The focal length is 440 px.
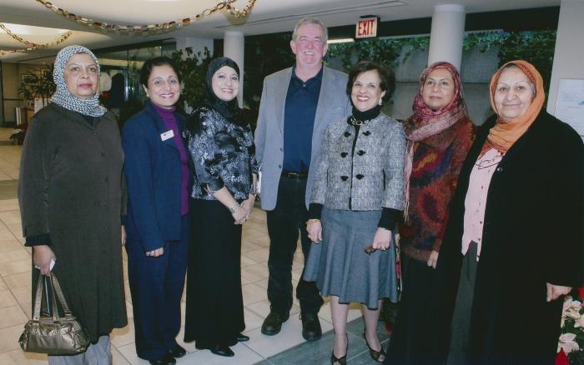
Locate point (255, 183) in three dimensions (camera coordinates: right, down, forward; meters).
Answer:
(-0.22, 0.01, 2.65)

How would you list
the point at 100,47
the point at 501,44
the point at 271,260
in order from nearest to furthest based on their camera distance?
1. the point at 271,260
2. the point at 501,44
3. the point at 100,47

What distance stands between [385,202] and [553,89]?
129 inches

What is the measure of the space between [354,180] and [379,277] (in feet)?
1.76

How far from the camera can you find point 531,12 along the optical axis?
5.06m

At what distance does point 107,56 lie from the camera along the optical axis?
12.7 m

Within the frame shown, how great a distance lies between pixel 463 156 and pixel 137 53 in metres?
11.2

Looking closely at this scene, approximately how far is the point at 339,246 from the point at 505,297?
807mm

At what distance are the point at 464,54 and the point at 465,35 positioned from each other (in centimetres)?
28

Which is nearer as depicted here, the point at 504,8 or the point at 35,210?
the point at 35,210

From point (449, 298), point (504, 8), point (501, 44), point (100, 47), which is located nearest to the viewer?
point (449, 298)

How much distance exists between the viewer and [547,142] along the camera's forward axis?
70.4 inches

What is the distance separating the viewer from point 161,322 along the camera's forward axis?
7.99 feet

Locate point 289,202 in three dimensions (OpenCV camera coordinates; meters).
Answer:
(-0.01, 0.12, 2.74)

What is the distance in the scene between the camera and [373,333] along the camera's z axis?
102 inches

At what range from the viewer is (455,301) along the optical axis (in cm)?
218

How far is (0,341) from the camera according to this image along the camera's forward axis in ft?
8.79

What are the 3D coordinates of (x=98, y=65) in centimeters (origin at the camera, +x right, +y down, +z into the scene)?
(-91, -55, 203)

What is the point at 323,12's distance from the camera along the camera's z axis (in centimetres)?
573

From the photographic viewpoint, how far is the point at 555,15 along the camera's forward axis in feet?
16.2

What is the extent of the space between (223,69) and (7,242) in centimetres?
373

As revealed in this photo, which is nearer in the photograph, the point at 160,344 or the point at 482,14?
the point at 160,344

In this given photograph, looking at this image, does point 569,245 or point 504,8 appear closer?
point 569,245
